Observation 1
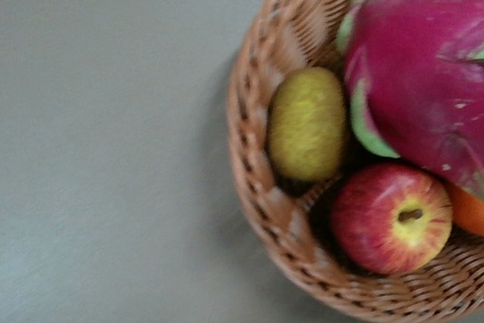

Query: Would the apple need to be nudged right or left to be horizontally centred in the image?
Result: left
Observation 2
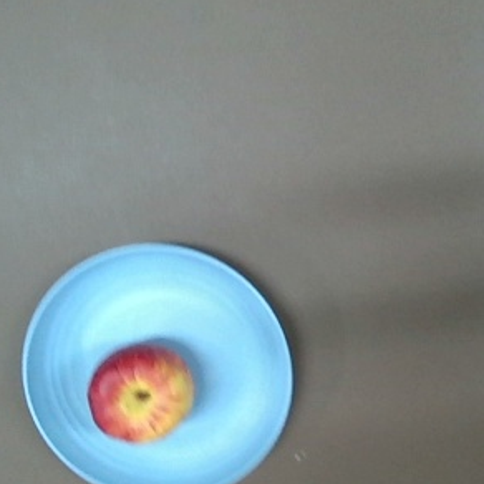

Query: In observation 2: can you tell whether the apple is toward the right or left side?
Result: left
